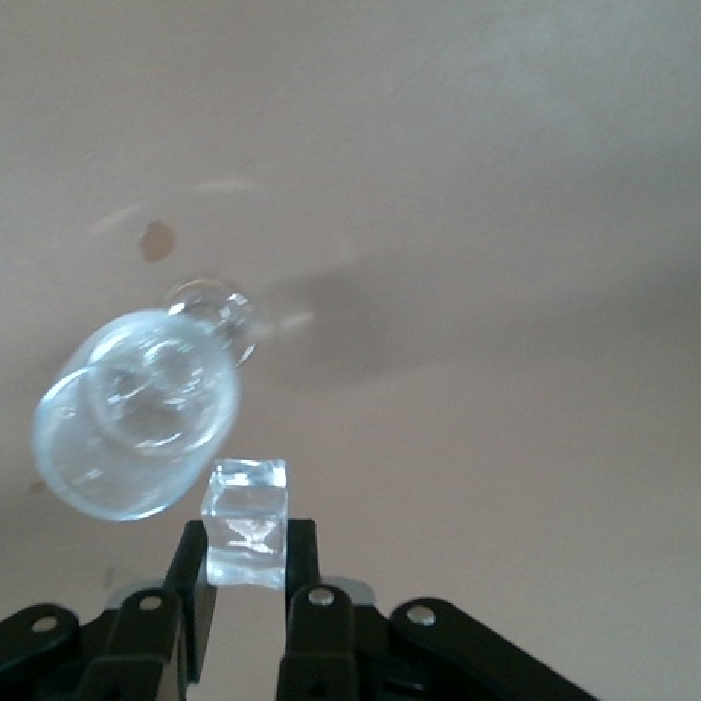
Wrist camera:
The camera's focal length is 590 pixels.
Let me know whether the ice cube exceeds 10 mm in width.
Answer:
Yes.
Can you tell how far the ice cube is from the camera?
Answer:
About 151 mm.
